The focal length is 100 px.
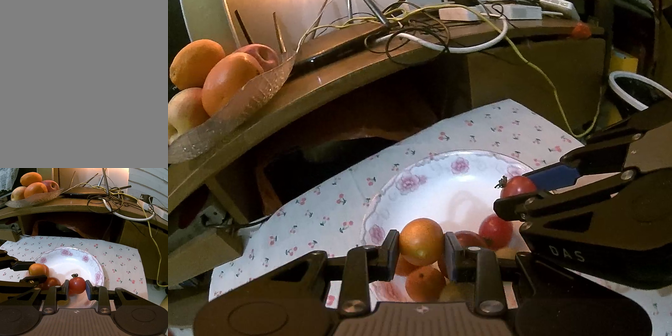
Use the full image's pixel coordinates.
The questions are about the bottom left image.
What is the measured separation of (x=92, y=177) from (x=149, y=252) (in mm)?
506

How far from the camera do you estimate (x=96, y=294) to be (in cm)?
9.6

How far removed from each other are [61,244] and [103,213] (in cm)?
16.8

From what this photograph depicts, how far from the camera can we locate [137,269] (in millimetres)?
239

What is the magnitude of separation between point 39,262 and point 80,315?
0.710 ft

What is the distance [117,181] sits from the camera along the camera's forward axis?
1.491ft

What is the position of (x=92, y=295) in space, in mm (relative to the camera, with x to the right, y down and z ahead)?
(9, 47, 97)

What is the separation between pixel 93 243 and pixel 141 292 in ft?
0.67

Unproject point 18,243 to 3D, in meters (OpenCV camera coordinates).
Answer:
(-0.269, -0.038, 0.327)

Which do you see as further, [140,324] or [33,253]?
[33,253]

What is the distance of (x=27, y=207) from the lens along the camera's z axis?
26.8 centimetres

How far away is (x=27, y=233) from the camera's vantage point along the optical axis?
0.38m

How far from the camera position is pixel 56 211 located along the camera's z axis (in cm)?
27.1

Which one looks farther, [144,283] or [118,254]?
[118,254]

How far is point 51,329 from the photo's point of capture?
3.2cm

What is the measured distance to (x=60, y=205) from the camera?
0.26m

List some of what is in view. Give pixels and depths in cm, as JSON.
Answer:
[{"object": "red tomato", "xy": [77, 285], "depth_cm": 13.5}, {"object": "floral plate", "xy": [76, 261], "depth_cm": 24.7}, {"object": "cherry-print desk", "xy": [122, 258], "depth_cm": 26.9}]

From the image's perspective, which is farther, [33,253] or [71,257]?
[33,253]
